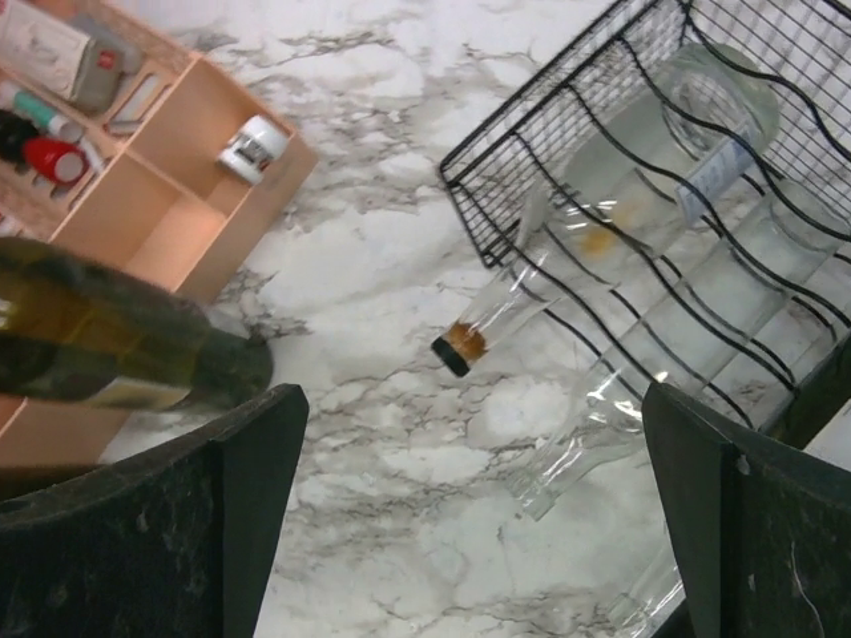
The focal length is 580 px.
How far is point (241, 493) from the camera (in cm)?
11.0
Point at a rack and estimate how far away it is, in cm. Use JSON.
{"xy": [158, 215], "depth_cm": 43.4}
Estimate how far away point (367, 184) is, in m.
0.45
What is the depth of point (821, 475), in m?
0.09
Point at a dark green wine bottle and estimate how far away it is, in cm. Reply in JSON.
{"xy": [52, 328], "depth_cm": 24.7}
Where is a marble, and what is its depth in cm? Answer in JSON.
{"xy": [412, 554], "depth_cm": 38.8}
